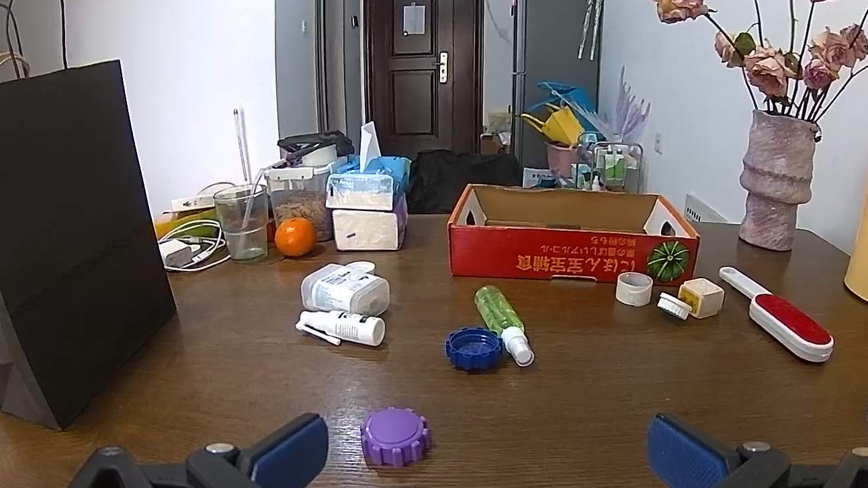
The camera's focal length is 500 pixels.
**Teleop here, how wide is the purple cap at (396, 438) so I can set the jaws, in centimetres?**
Looks like 5.1 cm.

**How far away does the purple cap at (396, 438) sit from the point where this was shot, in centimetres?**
The purple cap at (396, 438) sits about 35.5 cm away.

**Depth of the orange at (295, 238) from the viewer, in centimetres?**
It's 69.8 cm away.

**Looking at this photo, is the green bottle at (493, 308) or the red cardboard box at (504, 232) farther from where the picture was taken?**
My answer is the red cardboard box.

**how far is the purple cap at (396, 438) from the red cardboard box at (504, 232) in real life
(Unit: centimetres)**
I'd say 33.6 cm.

